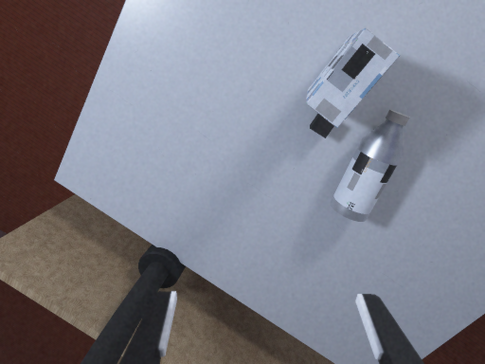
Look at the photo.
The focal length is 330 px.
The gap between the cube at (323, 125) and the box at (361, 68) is 0.01 metres.
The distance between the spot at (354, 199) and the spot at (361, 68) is 0.22 metres.
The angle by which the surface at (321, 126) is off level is 0 degrees.
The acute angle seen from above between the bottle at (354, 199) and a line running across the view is 71 degrees.
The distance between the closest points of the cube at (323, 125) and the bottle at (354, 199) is 0.05 metres.
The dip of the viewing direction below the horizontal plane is 67 degrees.
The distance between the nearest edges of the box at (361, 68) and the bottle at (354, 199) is 0.06 metres.
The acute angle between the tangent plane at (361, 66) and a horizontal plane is 0 degrees.
